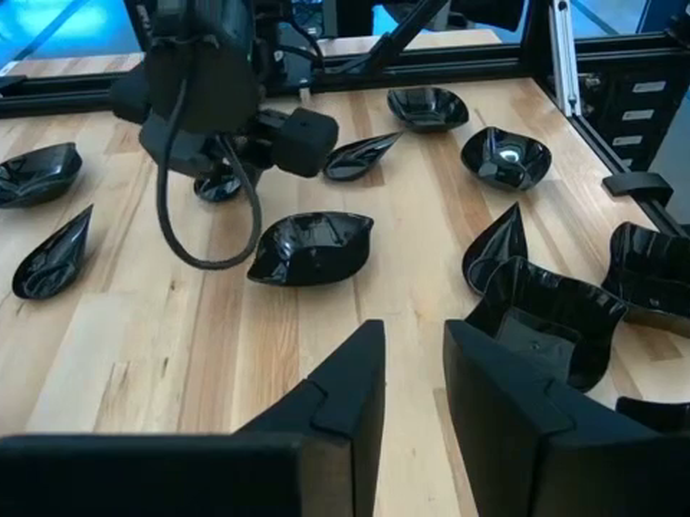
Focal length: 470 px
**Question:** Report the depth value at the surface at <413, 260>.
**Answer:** 387 mm

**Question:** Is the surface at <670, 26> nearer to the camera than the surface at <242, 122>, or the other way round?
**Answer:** The surface at <242, 122>

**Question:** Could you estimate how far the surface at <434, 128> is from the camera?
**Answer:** 520 mm

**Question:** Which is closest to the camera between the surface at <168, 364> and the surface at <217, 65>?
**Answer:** The surface at <217, 65>

